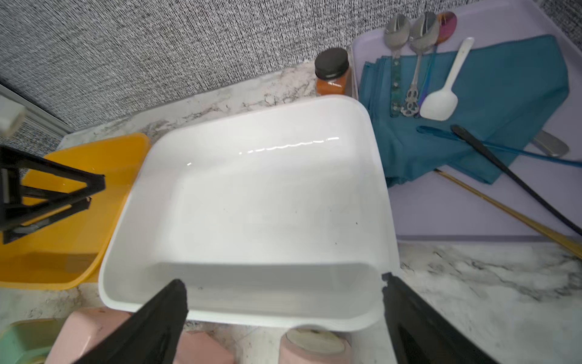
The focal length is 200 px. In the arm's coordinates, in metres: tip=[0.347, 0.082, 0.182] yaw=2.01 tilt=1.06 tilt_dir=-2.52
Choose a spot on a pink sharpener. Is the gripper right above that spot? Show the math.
Pink sharpener: pixel (315, 347)
Where the gripper would land: (328, 306)
Offset right in the picture ≈ -0.004 m
Offset up in the picture ≈ -0.028 m
Picture right, in the arm's axes = (cos(yaw), sin(yaw)) = (cos(2.01), sin(2.01)) = (-0.425, 0.905)
Picture up, in the arm's axes = (-sin(yaw), cos(yaw)) = (-0.905, -0.425)
Move = offset right × picture right + offset up × picture up = -0.004 × (-0.425, 0.905) + (-0.028) × (-0.905, -0.425) = (0.027, 0.008) m
Goal = tip + move = (0.347, 0.082) + (0.027, 0.008) = (0.374, 0.090) m
Distance to move = √(0.027² + 0.008²) = 0.028 m
Lined up (within 0.02 m)? 0.028 ≥ 0.02, so no
